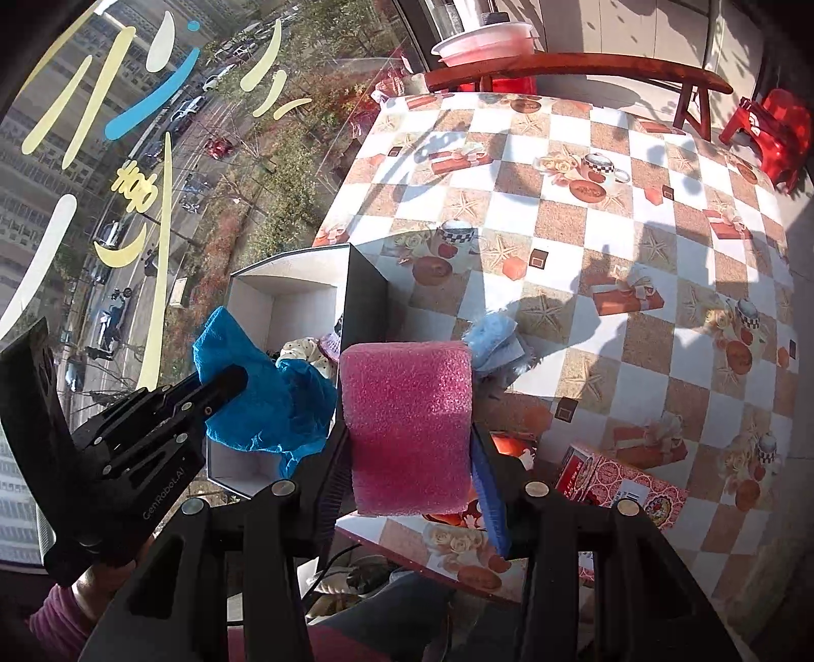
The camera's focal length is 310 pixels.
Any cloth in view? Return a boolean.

true

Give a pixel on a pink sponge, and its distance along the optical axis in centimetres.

(x=407, y=423), 11.0 centimeters

